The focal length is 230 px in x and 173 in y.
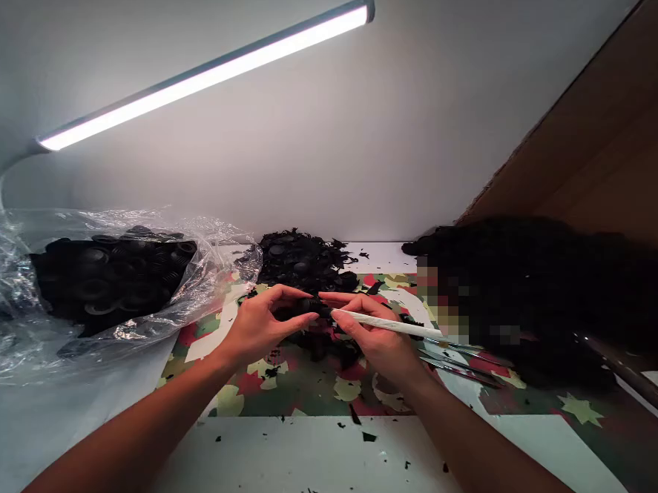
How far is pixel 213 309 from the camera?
34.2 cm

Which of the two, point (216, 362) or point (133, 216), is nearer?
point (216, 362)

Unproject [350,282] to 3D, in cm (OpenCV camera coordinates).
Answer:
(3.9, 9.0, 46.6)

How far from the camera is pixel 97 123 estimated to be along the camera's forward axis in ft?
0.66

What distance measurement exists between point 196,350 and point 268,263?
23.1 cm

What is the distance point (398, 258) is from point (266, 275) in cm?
31.3

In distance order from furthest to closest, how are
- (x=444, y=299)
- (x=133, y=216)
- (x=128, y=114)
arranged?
1. (x=444, y=299)
2. (x=133, y=216)
3. (x=128, y=114)

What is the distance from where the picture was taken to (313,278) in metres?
0.46

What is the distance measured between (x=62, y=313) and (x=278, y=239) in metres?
0.38

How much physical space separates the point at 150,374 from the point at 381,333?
0.32 meters

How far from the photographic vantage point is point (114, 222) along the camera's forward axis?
31.9cm

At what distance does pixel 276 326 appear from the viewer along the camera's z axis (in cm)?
27.0

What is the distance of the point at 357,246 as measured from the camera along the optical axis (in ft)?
1.97

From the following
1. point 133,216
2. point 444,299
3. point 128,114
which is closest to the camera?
point 128,114

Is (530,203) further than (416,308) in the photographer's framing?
Yes

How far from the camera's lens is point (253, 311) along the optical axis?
0.27 meters

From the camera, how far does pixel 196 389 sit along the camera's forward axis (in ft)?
0.77

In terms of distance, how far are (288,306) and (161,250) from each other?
0.26 metres

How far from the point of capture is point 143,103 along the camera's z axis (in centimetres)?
20.0

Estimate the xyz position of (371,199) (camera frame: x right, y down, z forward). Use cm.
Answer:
(10.6, -16.2, 61.9)

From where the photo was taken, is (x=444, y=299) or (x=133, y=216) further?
(x=444, y=299)

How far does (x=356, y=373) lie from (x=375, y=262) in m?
0.29

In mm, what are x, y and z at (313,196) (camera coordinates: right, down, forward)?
(-42, -173, 597)
